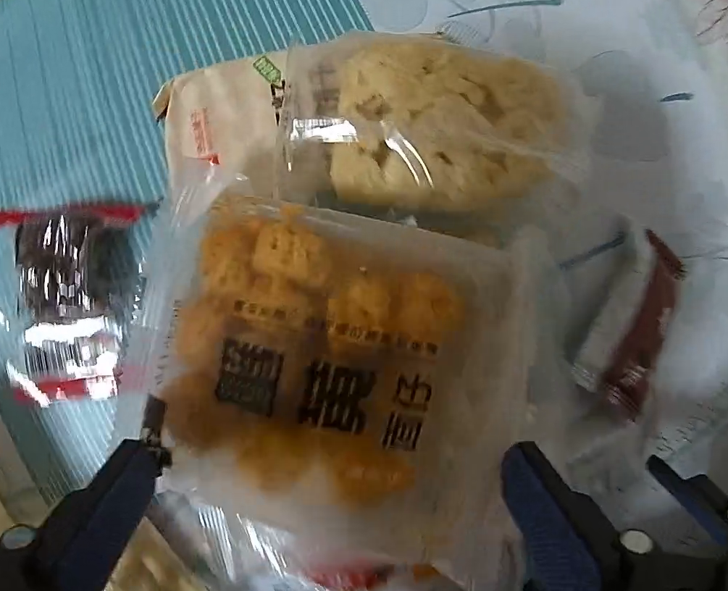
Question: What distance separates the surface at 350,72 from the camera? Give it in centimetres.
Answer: 12.4 cm, roughly.

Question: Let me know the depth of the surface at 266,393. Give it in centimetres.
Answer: It's 10.1 cm away.

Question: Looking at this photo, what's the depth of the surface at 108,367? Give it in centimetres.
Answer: I'd estimate 15.9 cm.

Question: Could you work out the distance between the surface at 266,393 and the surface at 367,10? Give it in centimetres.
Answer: Estimated: 15.7 cm.

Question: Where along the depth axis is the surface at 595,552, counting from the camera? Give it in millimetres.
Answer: 63 mm from the camera.

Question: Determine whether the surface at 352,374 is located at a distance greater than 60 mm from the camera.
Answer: yes

